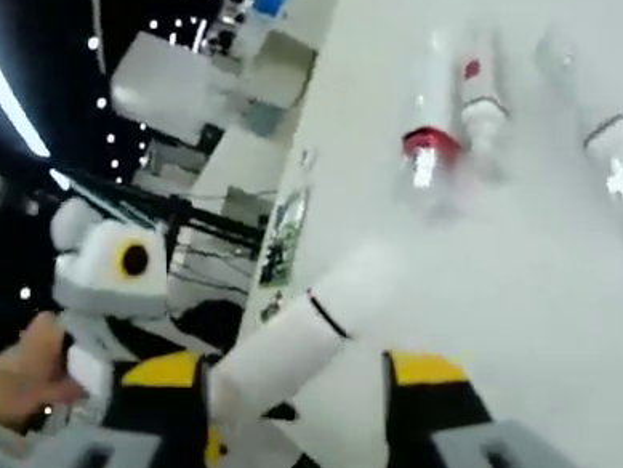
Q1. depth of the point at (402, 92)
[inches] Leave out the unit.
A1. 13.1

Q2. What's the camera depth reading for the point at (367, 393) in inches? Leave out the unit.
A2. 9.3

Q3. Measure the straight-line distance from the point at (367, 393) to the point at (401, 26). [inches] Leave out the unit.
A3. 17.0

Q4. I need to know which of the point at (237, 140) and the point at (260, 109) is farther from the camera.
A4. point at (260, 109)

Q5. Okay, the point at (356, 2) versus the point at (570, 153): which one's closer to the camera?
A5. point at (570, 153)

